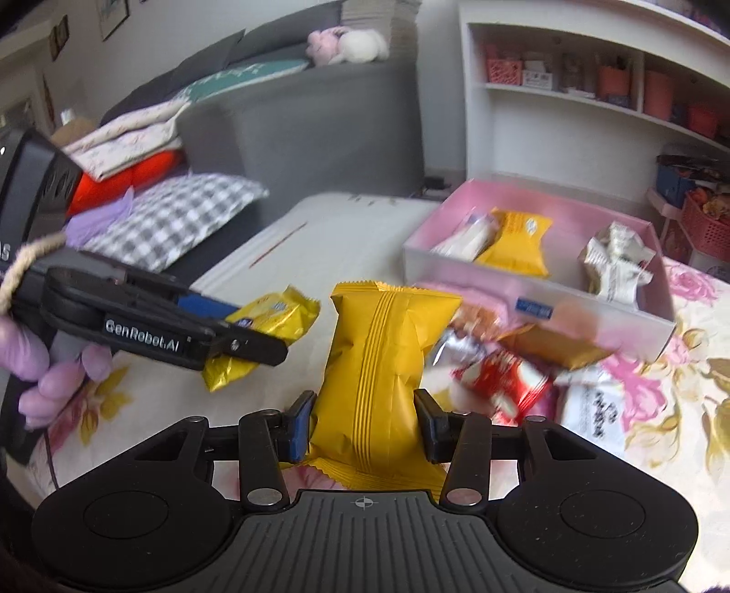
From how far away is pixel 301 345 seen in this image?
287 millimetres

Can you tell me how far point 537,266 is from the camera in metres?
0.28

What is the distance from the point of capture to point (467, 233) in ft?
1.10

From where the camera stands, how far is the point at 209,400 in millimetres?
251

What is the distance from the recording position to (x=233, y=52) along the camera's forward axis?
0.96 metres

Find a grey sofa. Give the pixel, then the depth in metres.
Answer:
[320, 119], 0.624 metres

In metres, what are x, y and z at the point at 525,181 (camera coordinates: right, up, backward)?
(0.595, 0.499, -1.098)

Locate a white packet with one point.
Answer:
(589, 411)

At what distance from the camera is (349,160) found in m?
0.76

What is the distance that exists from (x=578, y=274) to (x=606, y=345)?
0.343 feet

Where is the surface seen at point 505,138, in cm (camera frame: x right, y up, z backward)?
(50.4, 63.7, -103.2)

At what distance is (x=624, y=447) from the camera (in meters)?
0.16

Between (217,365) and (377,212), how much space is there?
33.7 centimetres

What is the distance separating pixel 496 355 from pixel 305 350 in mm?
154

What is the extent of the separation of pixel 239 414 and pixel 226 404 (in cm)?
1.7

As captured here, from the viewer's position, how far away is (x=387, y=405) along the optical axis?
110 millimetres

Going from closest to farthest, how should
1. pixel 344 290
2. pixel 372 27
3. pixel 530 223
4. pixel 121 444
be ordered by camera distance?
pixel 344 290
pixel 121 444
pixel 530 223
pixel 372 27

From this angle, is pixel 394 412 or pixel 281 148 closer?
pixel 394 412

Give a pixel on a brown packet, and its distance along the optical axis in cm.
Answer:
(548, 347), 20.5 cm

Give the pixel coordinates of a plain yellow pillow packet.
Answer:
[379,365]

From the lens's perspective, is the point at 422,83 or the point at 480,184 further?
the point at 422,83
